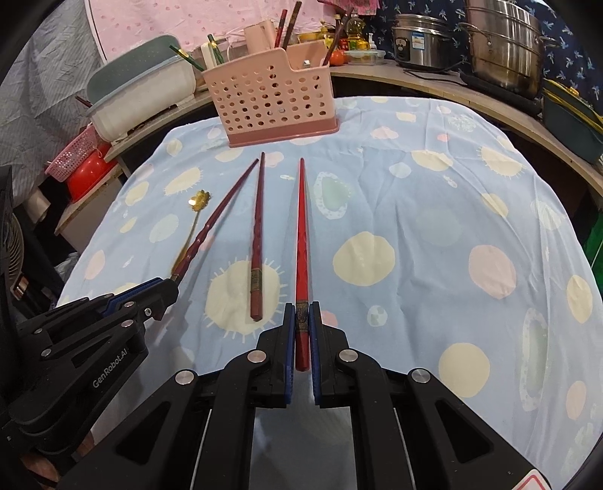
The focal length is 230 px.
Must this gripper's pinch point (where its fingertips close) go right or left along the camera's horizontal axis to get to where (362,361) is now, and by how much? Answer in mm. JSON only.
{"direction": "right", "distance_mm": 19}

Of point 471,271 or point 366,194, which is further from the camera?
point 366,194

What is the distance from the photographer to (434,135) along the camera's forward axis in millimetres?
261

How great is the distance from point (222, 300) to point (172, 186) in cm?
23.9

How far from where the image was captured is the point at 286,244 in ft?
0.630

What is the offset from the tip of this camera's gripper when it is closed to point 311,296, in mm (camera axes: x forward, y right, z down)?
(29, 4, -8)

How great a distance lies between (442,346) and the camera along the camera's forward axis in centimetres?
11.4

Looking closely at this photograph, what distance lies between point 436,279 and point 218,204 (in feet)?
0.748

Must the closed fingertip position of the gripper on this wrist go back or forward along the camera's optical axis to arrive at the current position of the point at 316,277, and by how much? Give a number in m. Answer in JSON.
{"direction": "forward", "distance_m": 0.037}

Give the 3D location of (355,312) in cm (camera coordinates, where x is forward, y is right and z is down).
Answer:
(14.5, 3.4, 3.8)

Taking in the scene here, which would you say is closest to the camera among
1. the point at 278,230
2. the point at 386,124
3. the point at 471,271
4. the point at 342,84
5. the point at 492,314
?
the point at 492,314

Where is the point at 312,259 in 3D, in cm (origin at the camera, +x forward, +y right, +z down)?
(17.7, 0.7, 0.4)

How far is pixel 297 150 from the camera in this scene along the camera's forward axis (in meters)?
0.290

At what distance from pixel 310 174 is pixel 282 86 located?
0.148 metres

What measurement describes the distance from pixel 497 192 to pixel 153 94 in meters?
0.880

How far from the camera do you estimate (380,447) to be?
1.48 inches

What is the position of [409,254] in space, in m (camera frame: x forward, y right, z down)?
(0.162, 0.079, 0.000)

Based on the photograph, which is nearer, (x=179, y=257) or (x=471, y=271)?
(x=471, y=271)

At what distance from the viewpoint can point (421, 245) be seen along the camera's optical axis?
0.537 ft

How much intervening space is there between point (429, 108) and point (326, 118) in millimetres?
201

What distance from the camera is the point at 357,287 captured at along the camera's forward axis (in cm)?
15.5

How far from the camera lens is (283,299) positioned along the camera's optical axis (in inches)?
6.31

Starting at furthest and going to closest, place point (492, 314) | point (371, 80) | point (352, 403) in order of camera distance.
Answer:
point (371, 80) > point (492, 314) > point (352, 403)

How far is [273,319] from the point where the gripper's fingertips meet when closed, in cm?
3.2

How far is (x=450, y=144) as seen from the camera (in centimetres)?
24.0

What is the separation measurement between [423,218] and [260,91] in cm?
27.3

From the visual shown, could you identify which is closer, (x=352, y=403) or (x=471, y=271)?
(x=352, y=403)
